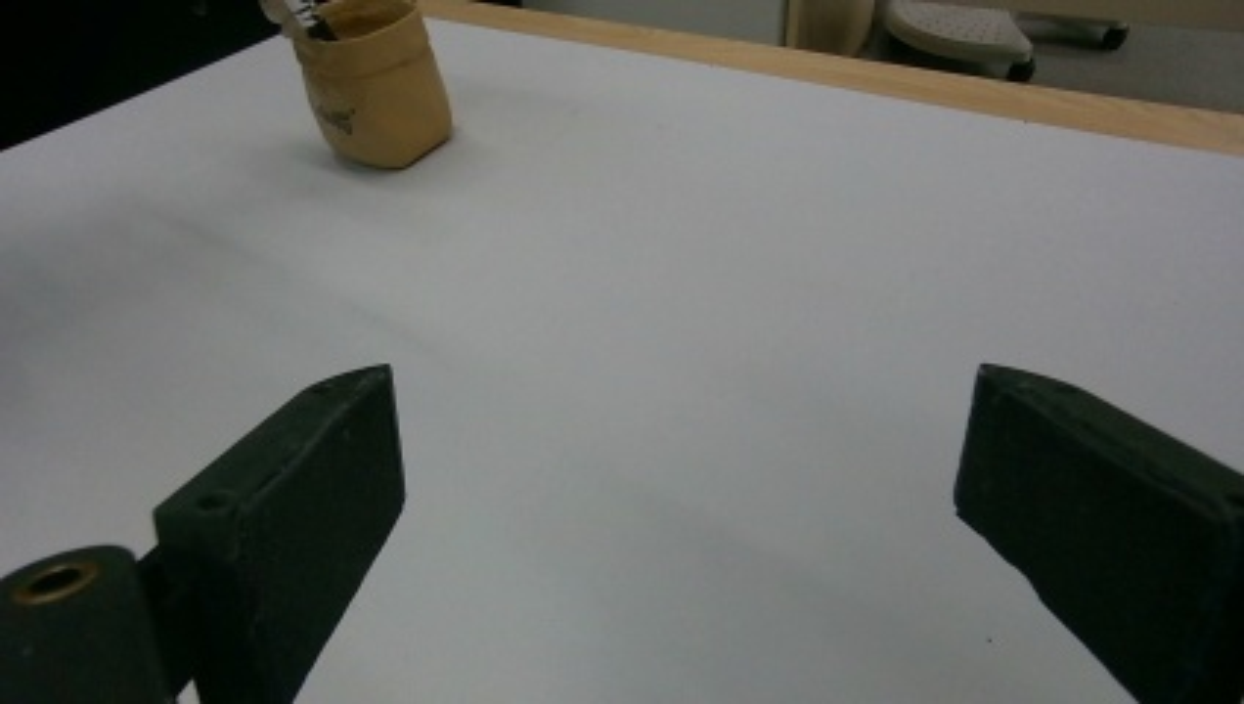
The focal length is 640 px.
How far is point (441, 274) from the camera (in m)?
0.31
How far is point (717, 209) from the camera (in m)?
0.33
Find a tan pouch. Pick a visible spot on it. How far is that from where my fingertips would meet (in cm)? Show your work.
Where the fingertips would meet: at (671, 388), depth ≈ 11.2 cm
Tan pouch: at (374, 89), depth ≈ 35.4 cm
Forward = object depth − fingertip depth = 35.4 − 11.2 = 24.2 cm
Right of the fingertips ≈ -14.6 cm
Down from the fingertips ≈ -15.3 cm
Straight-line distance = √(forward² + right² + down²) = √(24.2² + (-14.6)² + (-15.3)²) = 32.1 cm
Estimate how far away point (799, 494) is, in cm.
21.0
